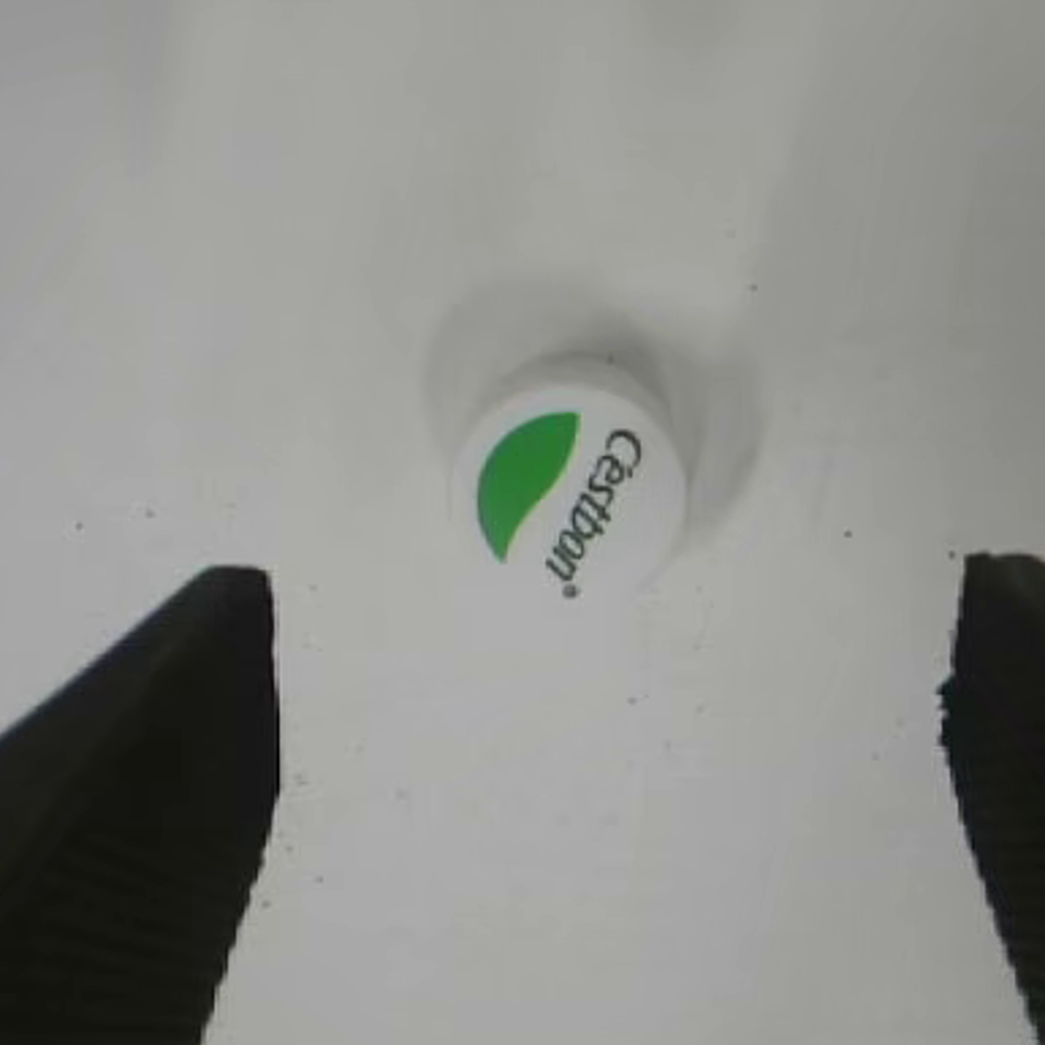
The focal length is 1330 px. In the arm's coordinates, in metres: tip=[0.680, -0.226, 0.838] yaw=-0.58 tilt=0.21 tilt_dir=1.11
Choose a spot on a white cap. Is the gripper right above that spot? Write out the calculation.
White cap: at (568, 481)
Where the gripper would land: (622, 518)
Offset right in the picture ~ -0.006 m
Offset up in the picture ~ 0.006 m
Picture right, in the arm's axes = (cos(yaw), sin(yaw)) = (cos(-0.58), sin(-0.58)) = (0.836, -0.548)
Picture up, in the arm's axes = (-sin(yaw), cos(yaw)) = (0.548, 0.836)
Move = offset right * picture right + offset up * picture up = -0.006 * (0.836, -0.548) + 0.006 * (0.548, 0.836) = (-0.002, 0.008) m
New position = tip + move = (0.680, -0.226) + (-0.002, 0.008) = (0.678, -0.218) m
Length of the move = sqrt((-0.002)**2 + 0.008**2) = 0.008 m
Lined up (within 0.02 m)? 0.008 < 0.02, so yes
